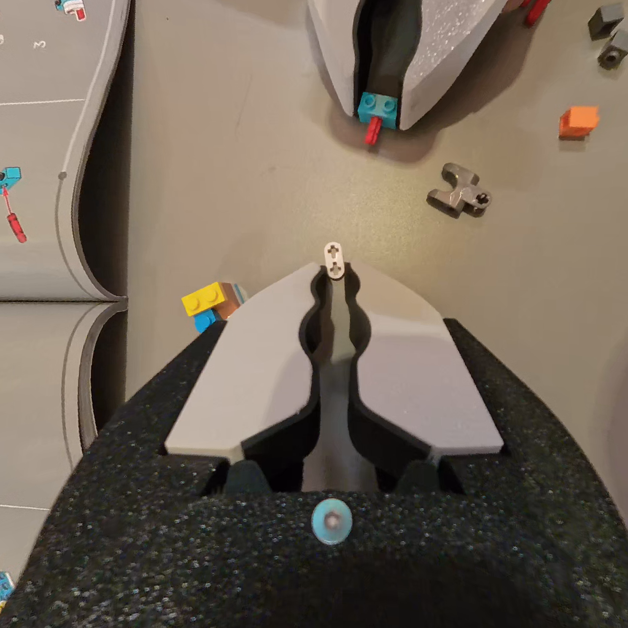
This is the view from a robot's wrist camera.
Input: The tabletop located at x=237, y=169 and point x=268, y=340: which of them is farther from the lens?
Output: The tabletop located at x=237, y=169
Input: How far is the open instruction booklet located at x=18, y=103 to the tabletop located at x=237, y=169? A rough figure will do. Say it as you would aloud.
Output: Ninety-four millimetres
Input: Camera-to-point x=610, y=308 range? A rough figure will do. Say it as you would aloud.
Output: One hundred twenty-nine millimetres
Input: quick q: the open instruction booklet located at x=18, y=103 under 300 millimetres from the cam?
Output: Yes
Input: How far does point x=274, y=201 sit from point x=184, y=153? A rough figure will do. Say it as you would aloud.
Output: Forty-eight millimetres
Input: Give the depth of point x=274, y=201 relative to the camera. A rough figure will do. Say it as you would aloud.
Output: One hundred forty-nine millimetres
